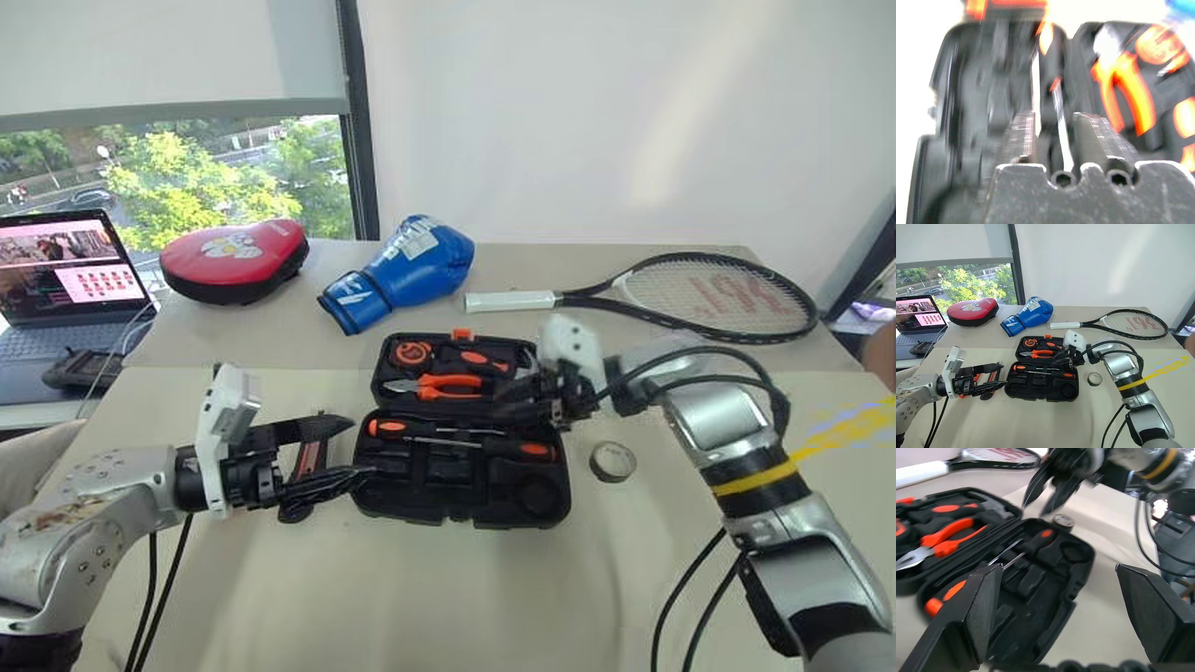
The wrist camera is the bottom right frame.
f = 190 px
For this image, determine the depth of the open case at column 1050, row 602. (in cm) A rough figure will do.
22 cm
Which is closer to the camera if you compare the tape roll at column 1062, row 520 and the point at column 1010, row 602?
the point at column 1010, row 602
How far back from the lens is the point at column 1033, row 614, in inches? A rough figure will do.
8 in
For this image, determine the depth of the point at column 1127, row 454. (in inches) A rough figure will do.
10 in
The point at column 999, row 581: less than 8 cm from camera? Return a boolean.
false
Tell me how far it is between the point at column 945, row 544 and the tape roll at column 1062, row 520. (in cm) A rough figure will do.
21 cm
